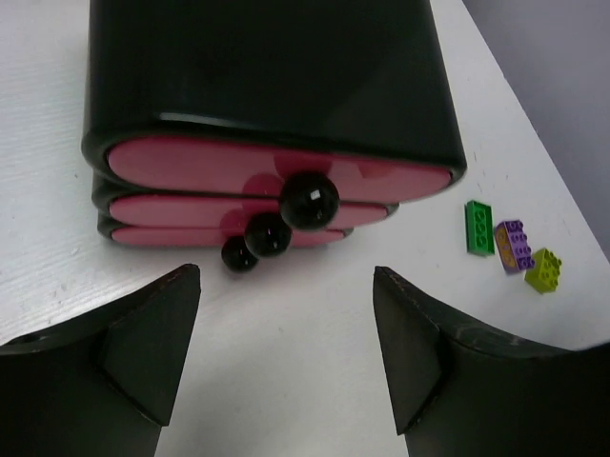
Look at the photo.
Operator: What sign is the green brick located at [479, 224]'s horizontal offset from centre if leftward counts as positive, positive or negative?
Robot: negative
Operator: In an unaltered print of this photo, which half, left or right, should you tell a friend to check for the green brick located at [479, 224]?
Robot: right
